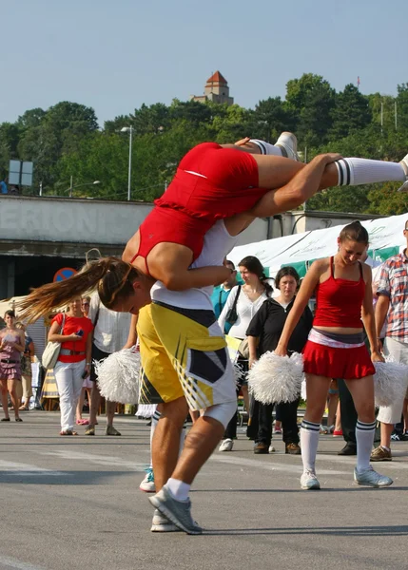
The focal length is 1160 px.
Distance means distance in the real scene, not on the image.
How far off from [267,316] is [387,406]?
301cm

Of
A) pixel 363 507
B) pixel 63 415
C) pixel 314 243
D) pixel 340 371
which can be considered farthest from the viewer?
pixel 314 243

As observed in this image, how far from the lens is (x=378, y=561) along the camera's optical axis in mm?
5355

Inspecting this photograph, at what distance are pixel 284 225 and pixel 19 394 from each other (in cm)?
2212

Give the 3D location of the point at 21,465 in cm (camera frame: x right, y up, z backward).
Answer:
(-161, -160, -1025)

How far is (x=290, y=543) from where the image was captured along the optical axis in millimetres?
5863

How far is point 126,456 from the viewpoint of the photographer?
11492 millimetres

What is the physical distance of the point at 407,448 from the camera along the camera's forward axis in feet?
42.3

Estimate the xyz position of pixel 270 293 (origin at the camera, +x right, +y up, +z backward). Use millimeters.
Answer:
(772, -94, -13500)

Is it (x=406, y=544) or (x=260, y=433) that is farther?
(x=260, y=433)

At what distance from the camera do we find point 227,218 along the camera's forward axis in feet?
20.6

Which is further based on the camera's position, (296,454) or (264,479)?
(296,454)

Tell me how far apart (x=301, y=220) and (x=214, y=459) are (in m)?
29.4

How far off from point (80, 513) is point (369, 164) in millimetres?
2657

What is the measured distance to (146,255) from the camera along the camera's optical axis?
629cm

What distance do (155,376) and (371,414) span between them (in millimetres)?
2967

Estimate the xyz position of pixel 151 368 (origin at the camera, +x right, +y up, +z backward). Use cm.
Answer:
(-29, -47, -653)

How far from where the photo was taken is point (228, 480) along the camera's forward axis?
9.30 metres

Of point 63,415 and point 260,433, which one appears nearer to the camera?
point 260,433

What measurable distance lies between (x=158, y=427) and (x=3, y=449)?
6.09 m

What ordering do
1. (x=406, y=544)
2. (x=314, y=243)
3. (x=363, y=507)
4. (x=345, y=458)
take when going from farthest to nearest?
(x=314, y=243) > (x=345, y=458) > (x=363, y=507) > (x=406, y=544)

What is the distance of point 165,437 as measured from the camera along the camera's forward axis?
6.55m

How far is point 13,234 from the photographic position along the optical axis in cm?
4212
